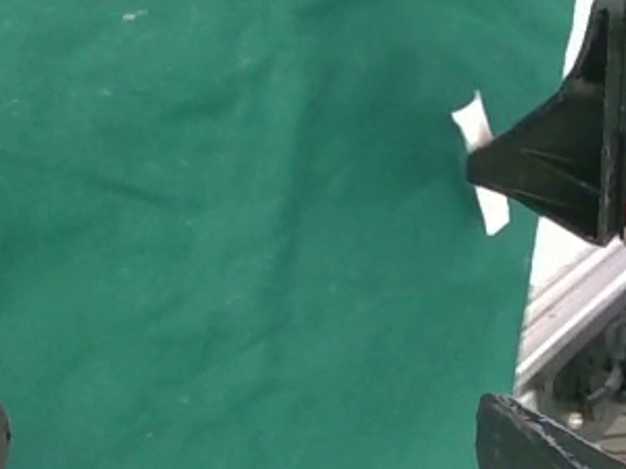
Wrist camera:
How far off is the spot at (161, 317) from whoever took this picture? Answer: From where the picture was taken, the spot at (161, 317) is about 289 mm away.
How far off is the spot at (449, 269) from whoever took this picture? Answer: From where the picture was taken, the spot at (449, 269) is about 404 mm away.
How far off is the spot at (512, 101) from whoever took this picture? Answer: From where the picture was taken, the spot at (512, 101) is about 433 mm away.
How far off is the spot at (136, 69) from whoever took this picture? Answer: From where the picture was taken, the spot at (136, 69) is about 278 mm away.
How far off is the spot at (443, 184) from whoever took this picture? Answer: From where the picture was taken, the spot at (443, 184) is about 397 mm away.
